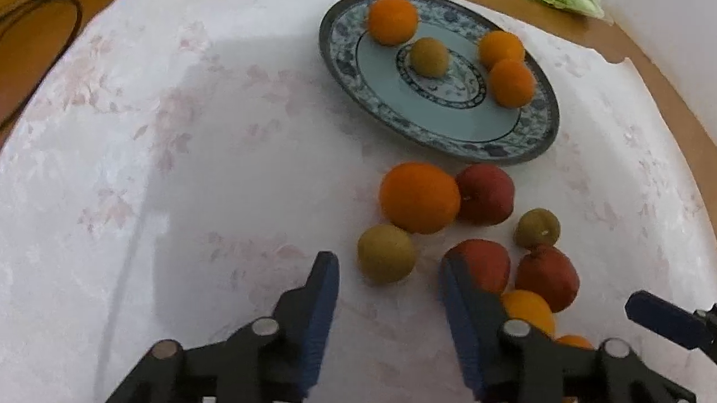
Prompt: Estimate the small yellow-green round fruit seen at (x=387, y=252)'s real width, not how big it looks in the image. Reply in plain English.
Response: The real width of the small yellow-green round fruit seen at (x=387, y=252) is roughly 2.4 cm.

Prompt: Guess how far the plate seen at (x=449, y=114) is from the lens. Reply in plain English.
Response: The distance from the camera to the plate seen at (x=449, y=114) is 20.8 cm.

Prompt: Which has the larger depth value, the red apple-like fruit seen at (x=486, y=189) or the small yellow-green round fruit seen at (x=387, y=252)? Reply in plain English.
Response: Out of the red apple-like fruit seen at (x=486, y=189) and the small yellow-green round fruit seen at (x=387, y=252), the one further from the camera is the red apple-like fruit.

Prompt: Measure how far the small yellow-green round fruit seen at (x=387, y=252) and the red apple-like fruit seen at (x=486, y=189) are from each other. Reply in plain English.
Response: Straight-line distance, the small yellow-green round fruit seen at (x=387, y=252) to the red apple-like fruit seen at (x=486, y=189): 5.7 cm.

